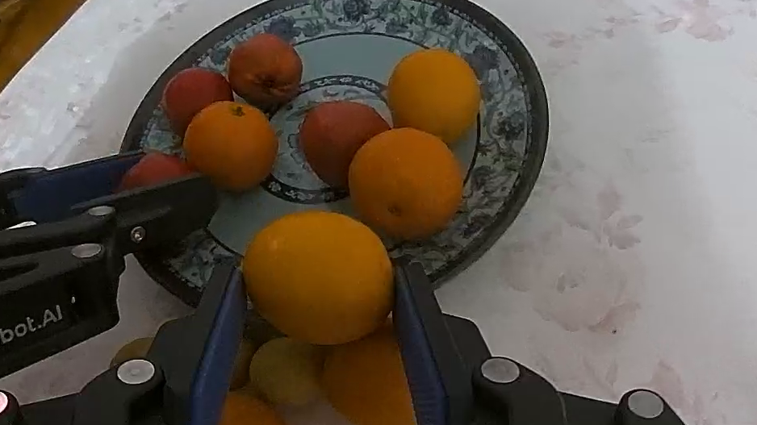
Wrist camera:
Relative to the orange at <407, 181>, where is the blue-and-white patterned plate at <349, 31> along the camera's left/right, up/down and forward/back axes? Left: 1.1 cm; up: 6.7 cm; forward: 9.5 cm
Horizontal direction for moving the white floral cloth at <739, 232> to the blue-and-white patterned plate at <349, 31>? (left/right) Left
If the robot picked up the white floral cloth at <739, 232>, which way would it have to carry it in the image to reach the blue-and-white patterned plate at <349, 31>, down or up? Up
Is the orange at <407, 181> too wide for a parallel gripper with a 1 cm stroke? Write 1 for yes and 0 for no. 1
